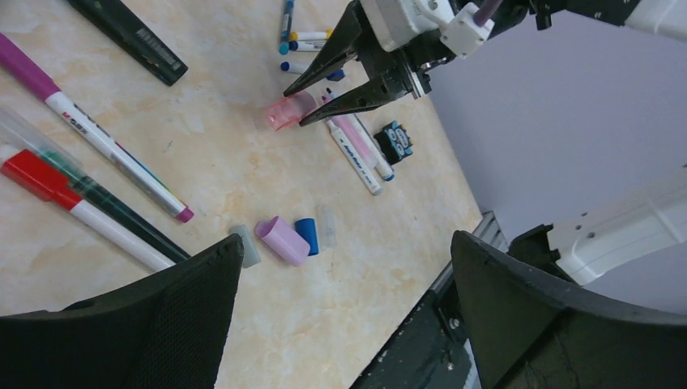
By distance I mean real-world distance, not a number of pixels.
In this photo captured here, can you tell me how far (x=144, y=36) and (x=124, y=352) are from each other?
244 mm

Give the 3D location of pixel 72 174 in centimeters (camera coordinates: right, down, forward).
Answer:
(-14.8, -1.1, 18.5)

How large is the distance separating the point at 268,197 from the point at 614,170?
0.656m

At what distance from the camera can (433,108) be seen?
2.383 feet

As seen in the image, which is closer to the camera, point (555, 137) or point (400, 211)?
point (400, 211)

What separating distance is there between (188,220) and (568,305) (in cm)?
21.6

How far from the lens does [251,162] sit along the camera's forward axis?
29.6 centimetres

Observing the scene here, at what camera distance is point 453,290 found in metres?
0.472

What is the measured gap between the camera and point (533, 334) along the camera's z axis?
83mm

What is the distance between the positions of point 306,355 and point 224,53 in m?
0.269

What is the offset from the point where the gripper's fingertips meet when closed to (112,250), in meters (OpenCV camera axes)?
(-0.133, 0.012, 0.046)

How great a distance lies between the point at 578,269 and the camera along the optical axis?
40.0 centimetres

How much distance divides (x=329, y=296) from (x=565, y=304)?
0.839 feet

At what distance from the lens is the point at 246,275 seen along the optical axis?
25.5cm

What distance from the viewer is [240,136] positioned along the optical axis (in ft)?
0.973

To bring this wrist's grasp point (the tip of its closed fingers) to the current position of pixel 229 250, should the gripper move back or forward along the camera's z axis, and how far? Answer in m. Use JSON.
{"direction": "back", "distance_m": 0.021}

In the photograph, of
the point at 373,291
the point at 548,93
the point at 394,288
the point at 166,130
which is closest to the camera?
the point at 166,130

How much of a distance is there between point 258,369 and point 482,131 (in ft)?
2.175

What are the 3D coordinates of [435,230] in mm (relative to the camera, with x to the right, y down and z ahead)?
(130, 54, 527)

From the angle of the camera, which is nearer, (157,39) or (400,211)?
(157,39)

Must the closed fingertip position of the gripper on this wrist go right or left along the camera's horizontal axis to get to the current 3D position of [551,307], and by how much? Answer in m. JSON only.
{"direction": "right", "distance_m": 0.044}

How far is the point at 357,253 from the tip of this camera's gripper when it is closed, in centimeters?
21.9

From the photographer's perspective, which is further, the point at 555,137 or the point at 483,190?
the point at 483,190

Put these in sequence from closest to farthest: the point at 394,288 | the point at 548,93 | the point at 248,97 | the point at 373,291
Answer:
1. the point at 248,97
2. the point at 373,291
3. the point at 394,288
4. the point at 548,93

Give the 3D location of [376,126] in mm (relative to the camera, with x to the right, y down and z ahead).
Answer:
(38, -97, 497)

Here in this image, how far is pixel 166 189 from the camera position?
221 mm

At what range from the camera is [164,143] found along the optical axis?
0.241 metres
